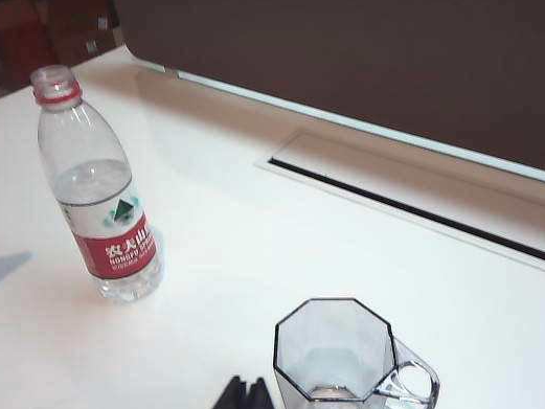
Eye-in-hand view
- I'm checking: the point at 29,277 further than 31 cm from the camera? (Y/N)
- Y
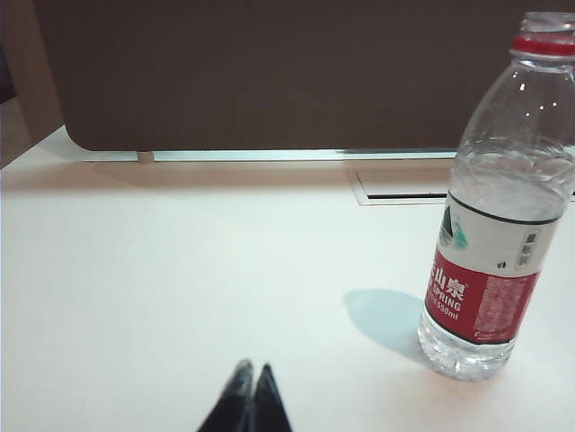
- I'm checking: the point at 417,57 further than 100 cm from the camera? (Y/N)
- N
